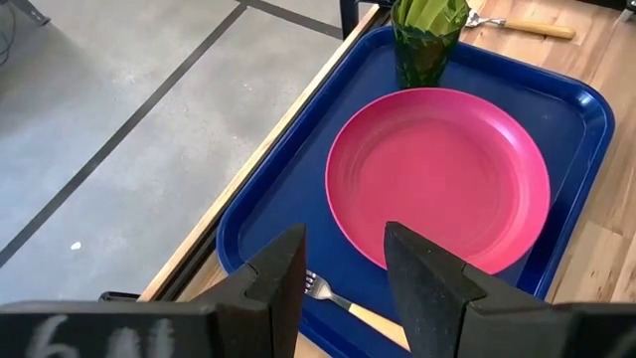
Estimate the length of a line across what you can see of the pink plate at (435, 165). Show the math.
Physical size ≈ 25.2 cm
Edge pixels: (326, 174), (548, 184)
Apparent size = sqrt((548 - 326)^2 + (184 - 174)^2) = 222 px
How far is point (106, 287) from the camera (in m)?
1.337
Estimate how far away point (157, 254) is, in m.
1.363
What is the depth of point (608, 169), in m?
0.389
